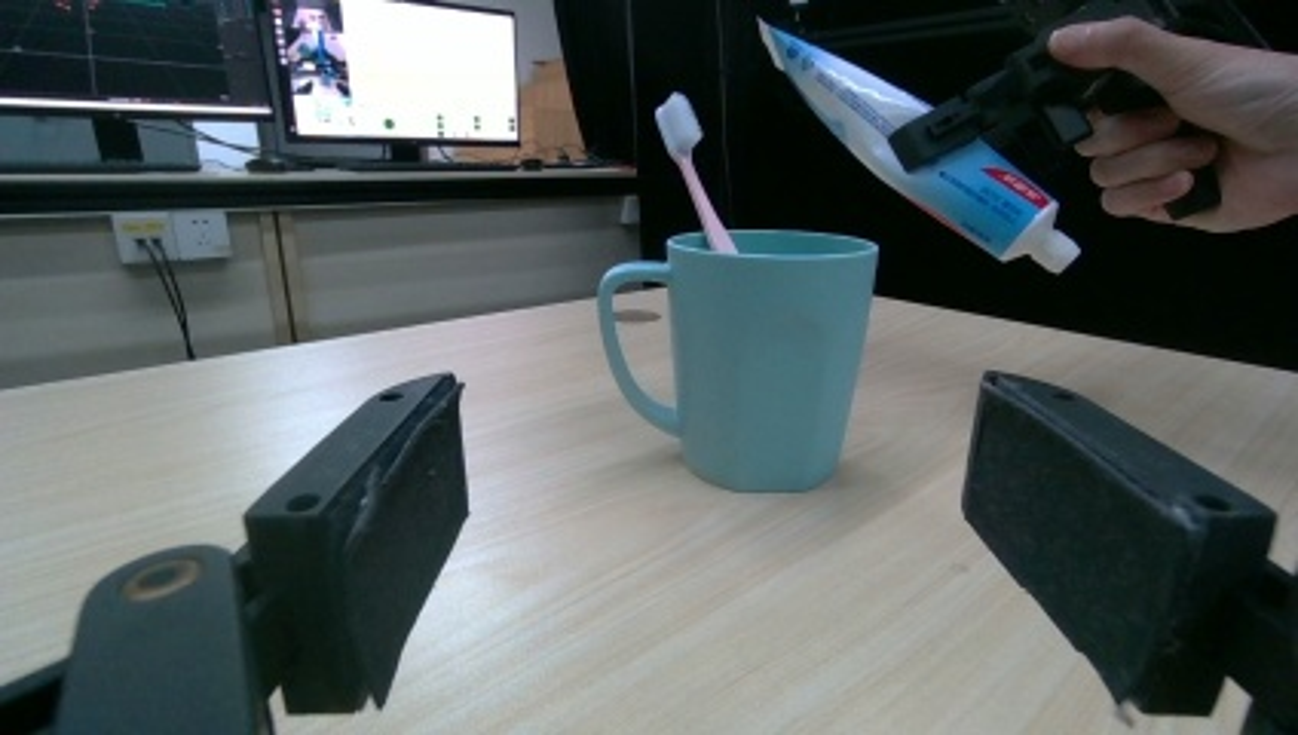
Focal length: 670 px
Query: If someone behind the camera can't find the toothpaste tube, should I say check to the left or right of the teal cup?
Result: Right.
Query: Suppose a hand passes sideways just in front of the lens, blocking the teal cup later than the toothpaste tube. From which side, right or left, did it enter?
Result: Right.
